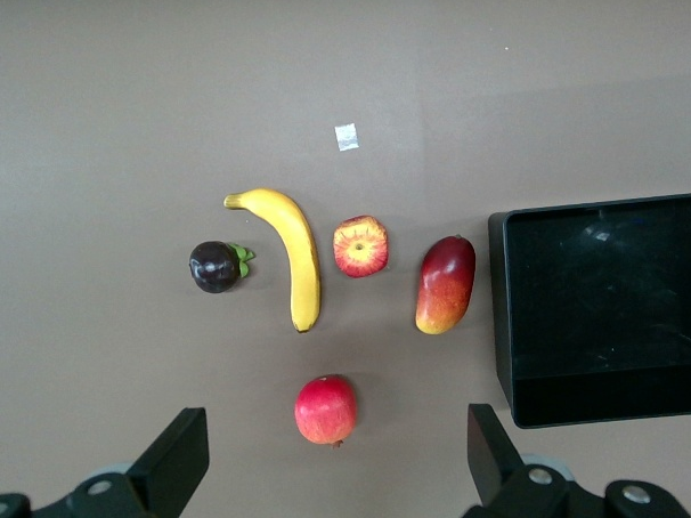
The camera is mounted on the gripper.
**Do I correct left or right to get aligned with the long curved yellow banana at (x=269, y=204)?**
Left

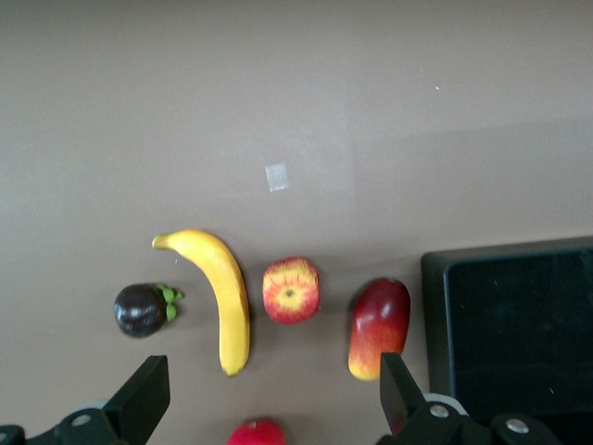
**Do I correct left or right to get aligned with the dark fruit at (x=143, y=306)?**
Left

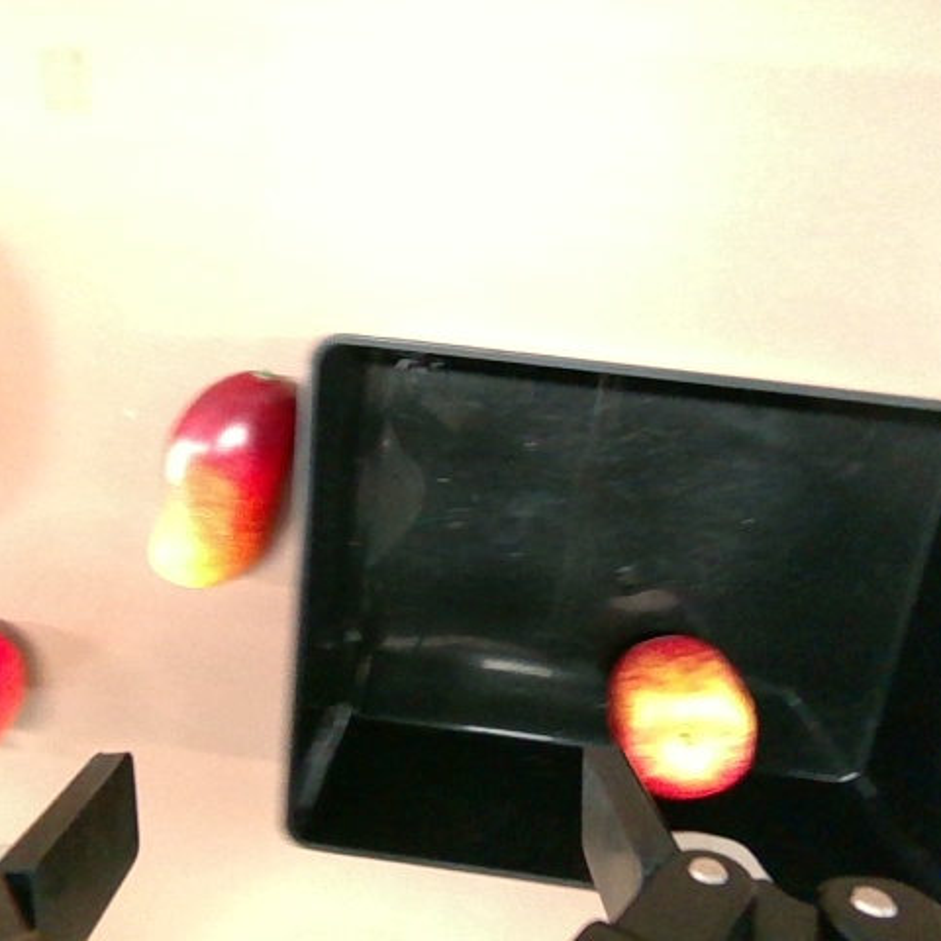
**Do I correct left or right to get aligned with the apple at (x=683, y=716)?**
Right

